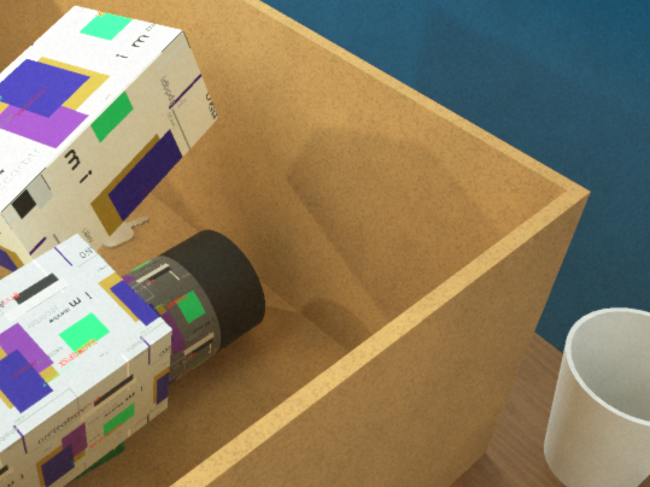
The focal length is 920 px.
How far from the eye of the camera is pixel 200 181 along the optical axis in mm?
680

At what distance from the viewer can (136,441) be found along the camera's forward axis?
57.0 cm

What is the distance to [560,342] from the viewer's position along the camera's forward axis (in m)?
0.983

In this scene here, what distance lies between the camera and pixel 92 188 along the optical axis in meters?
0.470

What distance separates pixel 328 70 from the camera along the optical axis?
1.727 ft

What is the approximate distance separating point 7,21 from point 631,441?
1.976 feet

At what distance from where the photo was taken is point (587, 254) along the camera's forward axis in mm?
905

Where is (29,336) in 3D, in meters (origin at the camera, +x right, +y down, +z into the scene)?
(-0.121, 0.038, 0.367)

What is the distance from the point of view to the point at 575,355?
57.5 centimetres

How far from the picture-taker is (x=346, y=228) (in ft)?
1.907

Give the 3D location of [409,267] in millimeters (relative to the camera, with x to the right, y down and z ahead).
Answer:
(50, 14, 555)

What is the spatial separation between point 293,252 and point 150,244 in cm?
13.1

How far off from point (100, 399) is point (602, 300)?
0.653m

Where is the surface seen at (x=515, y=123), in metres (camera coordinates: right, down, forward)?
(0.183, -0.116, 0.903)

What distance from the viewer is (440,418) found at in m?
0.477
